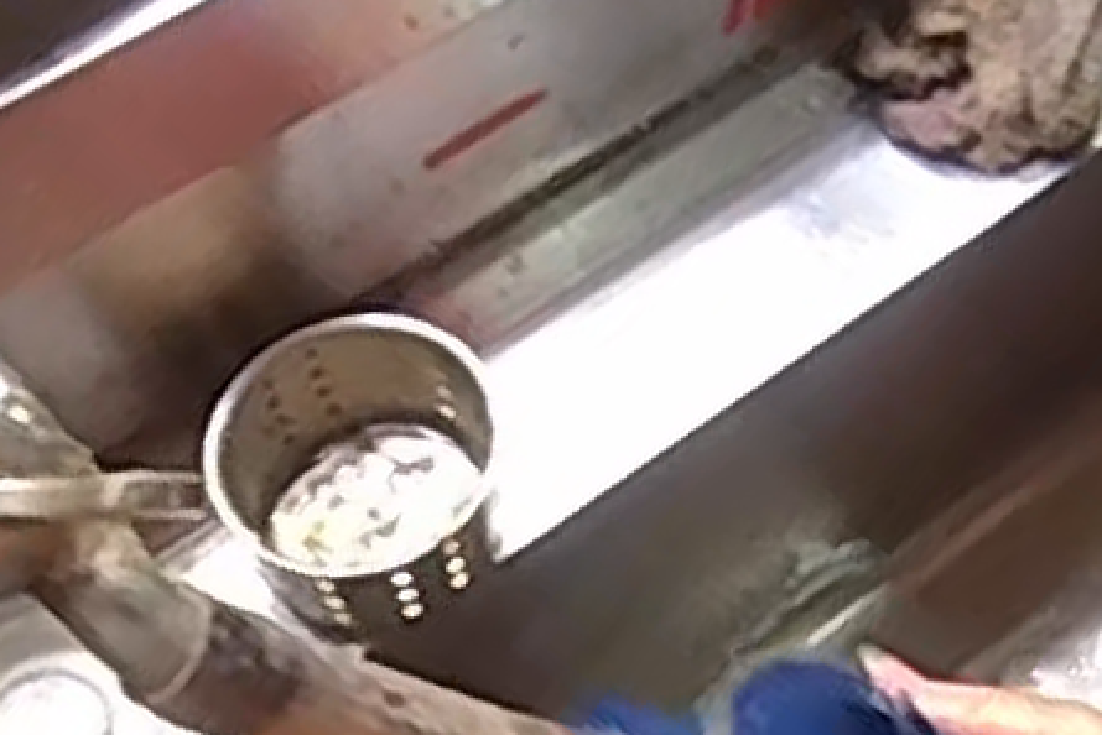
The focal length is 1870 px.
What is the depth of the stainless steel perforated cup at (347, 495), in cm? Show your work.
Edges: (349, 313), (349, 641)
Real size: about 8.7 cm
Apparent size = 641 - 313 = 328 px
Distance from the camera = focal length * real size / apparent size = 1870 * 8.7 / 328 = 49.6 cm
